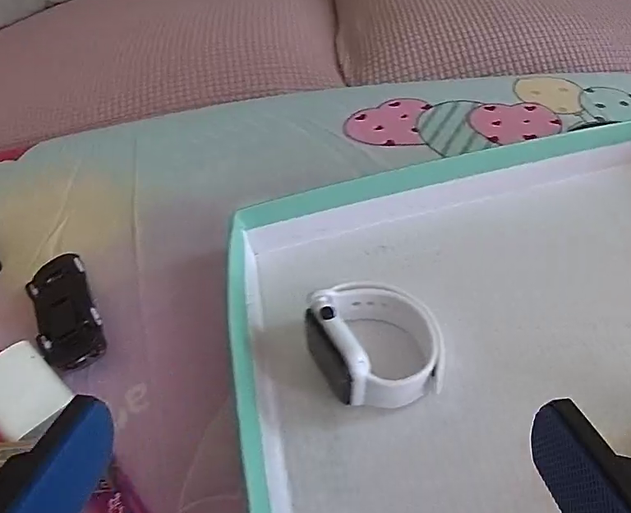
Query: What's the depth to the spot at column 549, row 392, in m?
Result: Approximately 0.187 m.
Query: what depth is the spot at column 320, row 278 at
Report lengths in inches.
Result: 9.7 in or so.
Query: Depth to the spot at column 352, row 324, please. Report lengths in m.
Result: I'd estimate 0.226 m.
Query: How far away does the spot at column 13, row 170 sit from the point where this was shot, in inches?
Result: Close to 14.5 in.
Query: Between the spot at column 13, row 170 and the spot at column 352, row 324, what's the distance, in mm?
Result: I'd say 323 mm.
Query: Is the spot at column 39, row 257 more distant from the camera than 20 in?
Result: no
